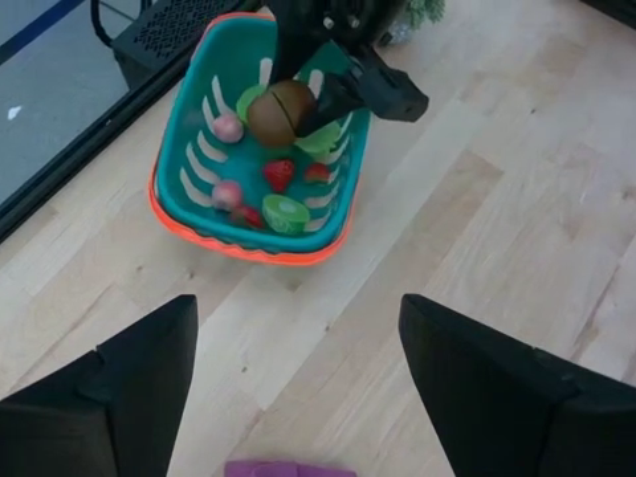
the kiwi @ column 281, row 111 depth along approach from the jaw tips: 29 centimetres
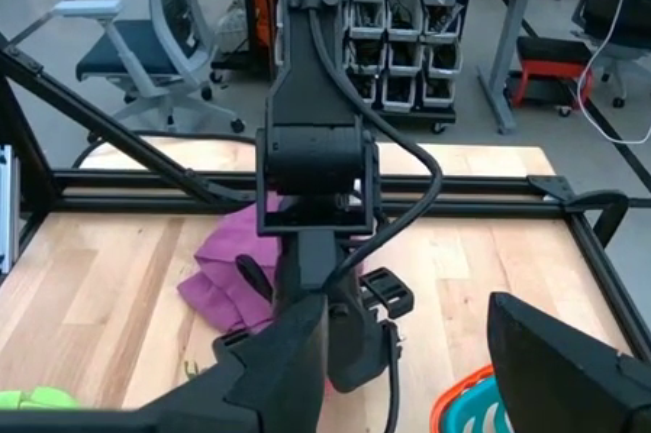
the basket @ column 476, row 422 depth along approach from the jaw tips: 24 centimetres
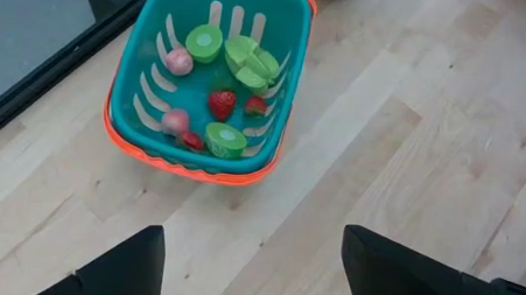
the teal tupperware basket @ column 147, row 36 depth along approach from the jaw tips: 31 centimetres
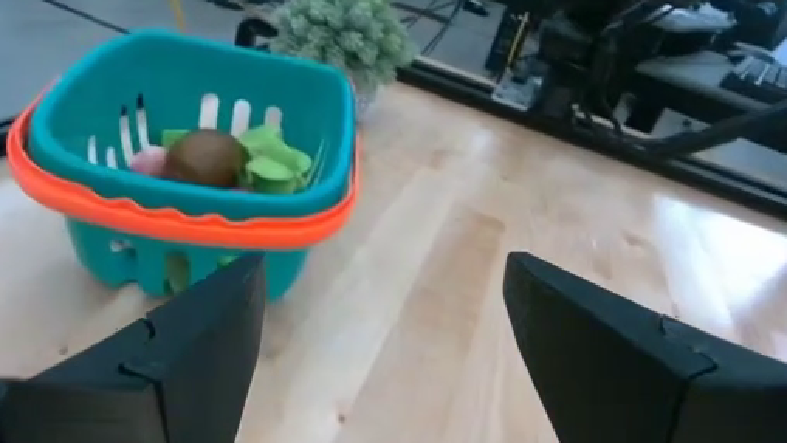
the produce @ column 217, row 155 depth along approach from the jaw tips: 24 centimetres
